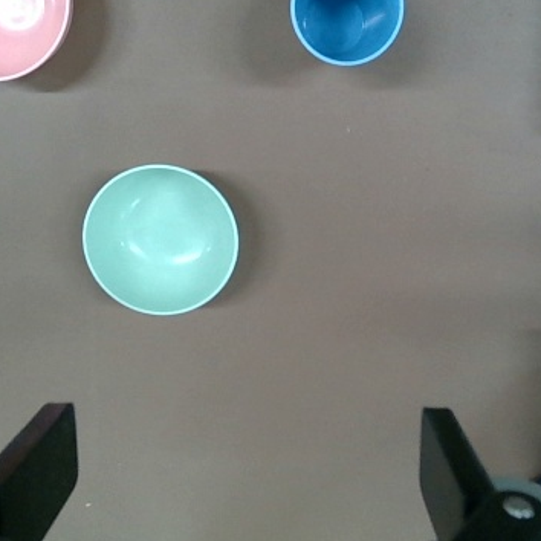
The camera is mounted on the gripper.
(1) In the robot's view, is the green bowl at (x=161, y=230) narrower than 0.09 m?
Solution: nope
(2) Would the green bowl at (x=161, y=230) need to be nudged right or left to be horizontally centred in the image?
Solution: right
